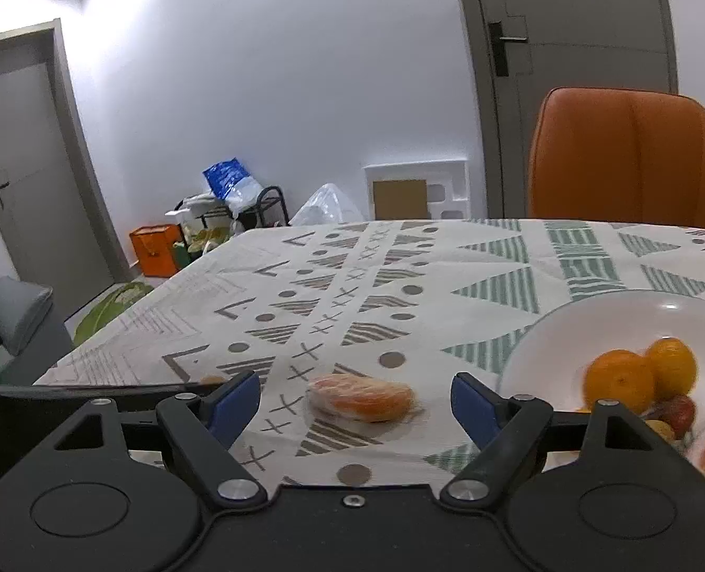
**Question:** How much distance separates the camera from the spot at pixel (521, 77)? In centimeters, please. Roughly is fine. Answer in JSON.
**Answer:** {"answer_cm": 129}

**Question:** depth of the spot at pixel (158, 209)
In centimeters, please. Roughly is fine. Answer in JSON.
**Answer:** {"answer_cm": 236}

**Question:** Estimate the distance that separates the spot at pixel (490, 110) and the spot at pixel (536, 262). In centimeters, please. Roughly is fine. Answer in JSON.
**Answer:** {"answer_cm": 133}

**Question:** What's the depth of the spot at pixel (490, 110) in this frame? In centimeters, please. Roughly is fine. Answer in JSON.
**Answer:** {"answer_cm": 141}

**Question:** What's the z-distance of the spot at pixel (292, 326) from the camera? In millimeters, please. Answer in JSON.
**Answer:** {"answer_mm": 330}

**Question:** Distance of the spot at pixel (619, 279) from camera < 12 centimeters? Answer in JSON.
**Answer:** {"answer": false}

